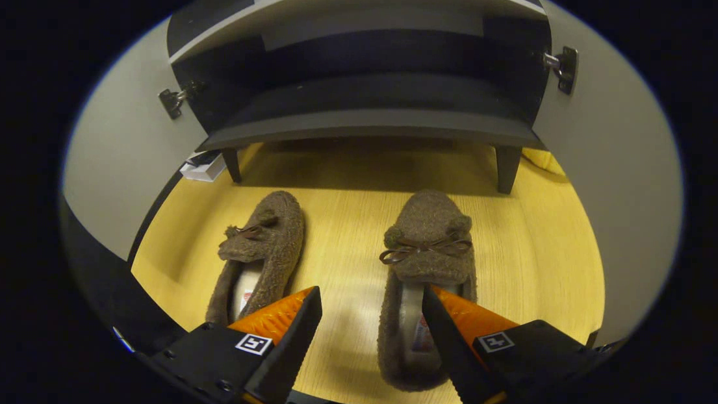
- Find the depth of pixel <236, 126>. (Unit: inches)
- Approximately 10.5 in
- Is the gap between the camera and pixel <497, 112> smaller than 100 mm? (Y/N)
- N
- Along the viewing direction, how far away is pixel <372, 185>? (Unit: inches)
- Approximately 11.9 in
